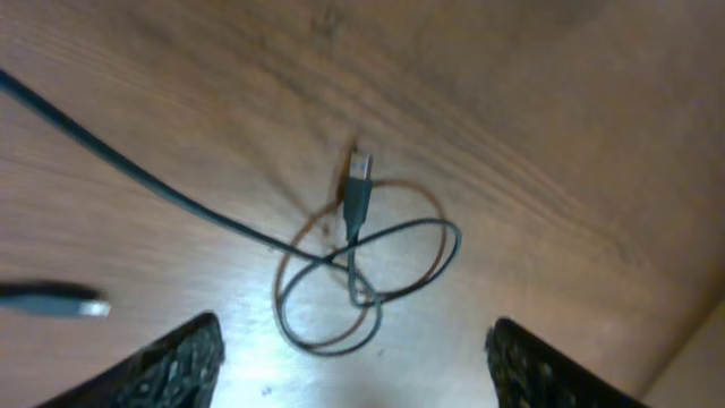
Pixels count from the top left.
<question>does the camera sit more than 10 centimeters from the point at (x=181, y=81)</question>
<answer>Yes.</answer>
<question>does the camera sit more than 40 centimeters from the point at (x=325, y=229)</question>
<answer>No.</answer>
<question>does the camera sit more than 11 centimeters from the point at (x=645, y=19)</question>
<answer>Yes.</answer>
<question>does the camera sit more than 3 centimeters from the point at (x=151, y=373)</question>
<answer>Yes.</answer>
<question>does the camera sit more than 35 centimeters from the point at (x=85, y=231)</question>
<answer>No.</answer>
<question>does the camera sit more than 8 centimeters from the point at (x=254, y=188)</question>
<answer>Yes.</answer>
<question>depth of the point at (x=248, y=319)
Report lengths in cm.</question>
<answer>21.9 centimeters.</answer>
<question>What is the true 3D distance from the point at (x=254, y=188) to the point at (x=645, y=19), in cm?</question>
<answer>29.1 centimeters.</answer>
